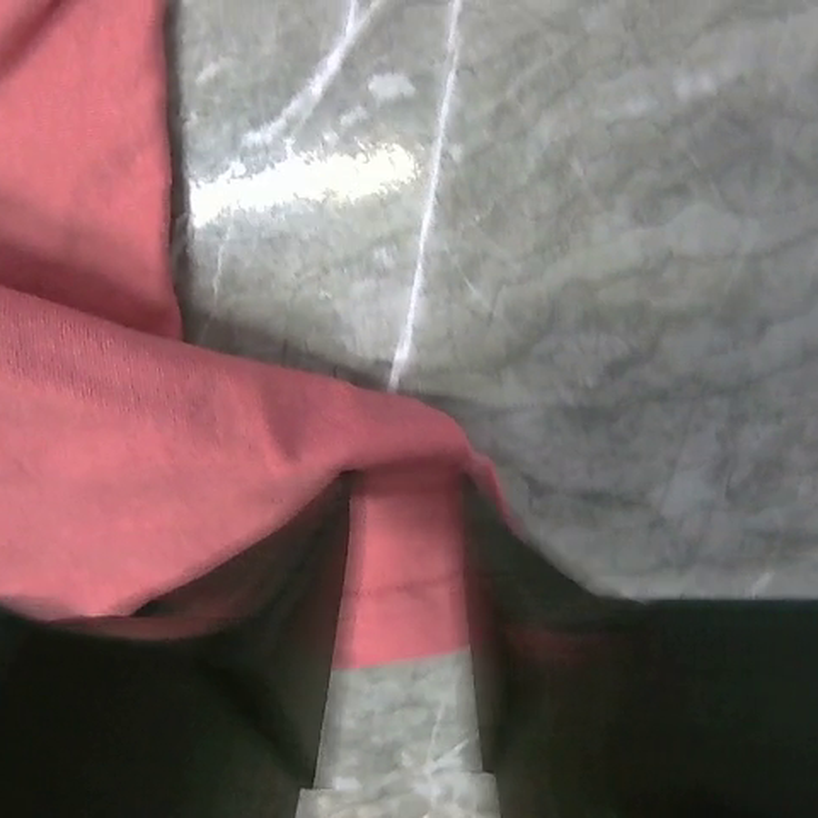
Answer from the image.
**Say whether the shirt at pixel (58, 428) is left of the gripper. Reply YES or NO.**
YES

